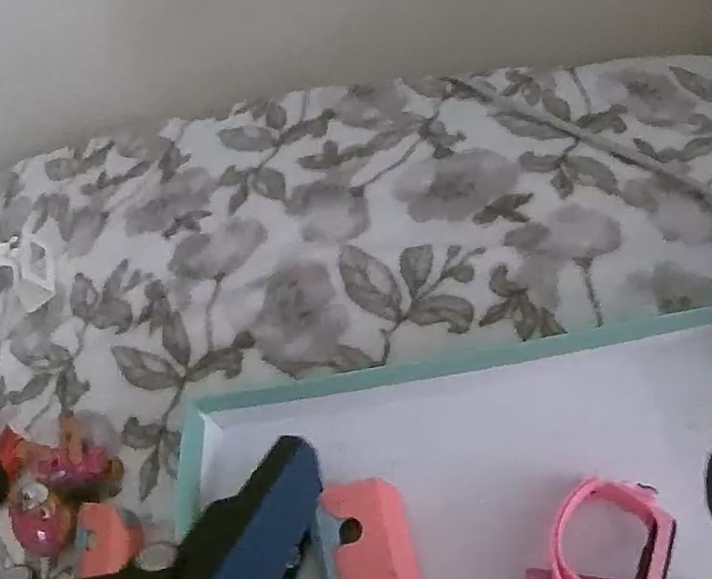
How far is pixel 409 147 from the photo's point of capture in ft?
1.203

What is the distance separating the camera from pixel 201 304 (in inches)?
13.12

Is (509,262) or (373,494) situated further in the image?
(509,262)

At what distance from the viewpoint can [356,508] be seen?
0.221 meters

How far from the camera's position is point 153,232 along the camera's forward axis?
1.263 feet

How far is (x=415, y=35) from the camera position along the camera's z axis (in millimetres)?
431

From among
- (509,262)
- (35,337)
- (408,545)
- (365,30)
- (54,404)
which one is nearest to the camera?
(408,545)

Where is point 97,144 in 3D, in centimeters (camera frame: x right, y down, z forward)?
(-25.4, -13.2, 48.2)

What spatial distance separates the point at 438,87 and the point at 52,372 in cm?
34.4

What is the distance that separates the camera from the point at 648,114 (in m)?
0.340

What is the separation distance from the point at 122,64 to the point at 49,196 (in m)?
0.136

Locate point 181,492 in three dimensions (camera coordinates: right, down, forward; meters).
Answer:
(-0.084, 0.090, 0.237)

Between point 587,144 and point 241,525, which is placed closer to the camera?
point 241,525

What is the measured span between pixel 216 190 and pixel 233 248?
0.204 ft

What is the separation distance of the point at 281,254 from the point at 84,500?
18.9 cm

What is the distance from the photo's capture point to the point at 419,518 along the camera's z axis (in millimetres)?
231

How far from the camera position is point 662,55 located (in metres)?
0.406

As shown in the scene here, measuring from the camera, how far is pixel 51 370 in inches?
13.38

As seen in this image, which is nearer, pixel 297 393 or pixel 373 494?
pixel 373 494

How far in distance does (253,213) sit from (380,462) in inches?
7.57

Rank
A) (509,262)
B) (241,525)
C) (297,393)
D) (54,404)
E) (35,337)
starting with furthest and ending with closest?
1. (35,337)
2. (54,404)
3. (509,262)
4. (297,393)
5. (241,525)

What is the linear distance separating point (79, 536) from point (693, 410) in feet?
1.034

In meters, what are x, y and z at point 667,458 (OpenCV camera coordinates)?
(0.135, 0.078, 0.213)
